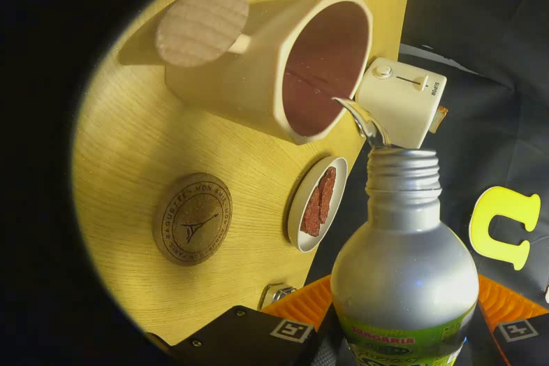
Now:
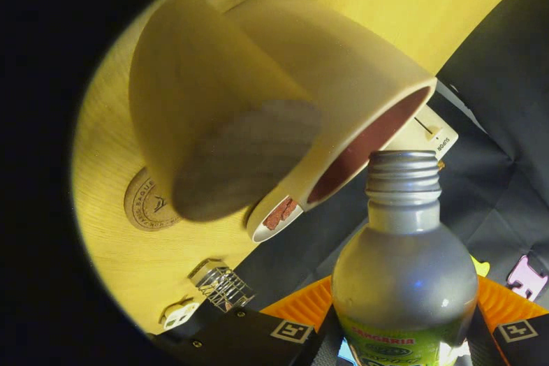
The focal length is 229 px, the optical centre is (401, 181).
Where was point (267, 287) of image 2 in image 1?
hidden
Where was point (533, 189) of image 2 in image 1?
[546, 110]
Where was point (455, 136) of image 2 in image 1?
[443, 79]
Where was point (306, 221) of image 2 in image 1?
[349, 215]
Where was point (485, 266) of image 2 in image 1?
[535, 199]
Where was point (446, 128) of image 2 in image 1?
[431, 74]
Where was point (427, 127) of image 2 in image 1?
[412, 80]
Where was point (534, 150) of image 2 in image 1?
[528, 72]
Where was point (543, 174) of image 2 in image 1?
[548, 93]
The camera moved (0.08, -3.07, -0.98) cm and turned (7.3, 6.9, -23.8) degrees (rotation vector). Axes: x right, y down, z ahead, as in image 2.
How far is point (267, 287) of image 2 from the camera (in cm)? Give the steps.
In image 1: hidden, so can't triangulate
Estimated depth ≈ 53.5 cm
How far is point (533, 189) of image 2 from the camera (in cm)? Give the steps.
In image 1: (546, 110)
Lens distortion: too large to triangulate
Estimated depth ≈ 103.5 cm
